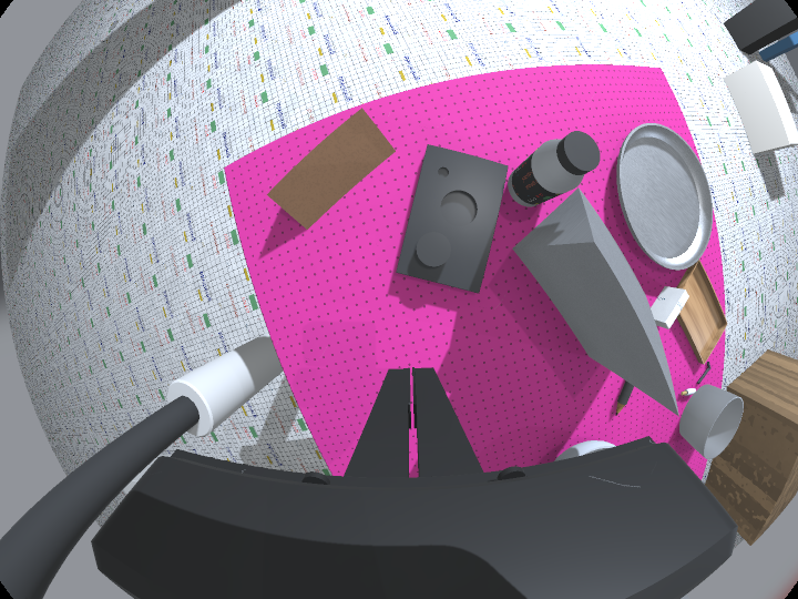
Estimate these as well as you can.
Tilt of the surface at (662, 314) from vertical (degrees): 0 deg
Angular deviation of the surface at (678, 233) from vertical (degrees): 90 deg
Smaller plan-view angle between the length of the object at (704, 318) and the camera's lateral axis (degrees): 42 deg
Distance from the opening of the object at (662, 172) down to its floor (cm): 1.7 centimeters
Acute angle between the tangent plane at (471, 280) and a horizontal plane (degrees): 0 deg
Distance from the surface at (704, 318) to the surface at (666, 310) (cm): 13.1 centimeters
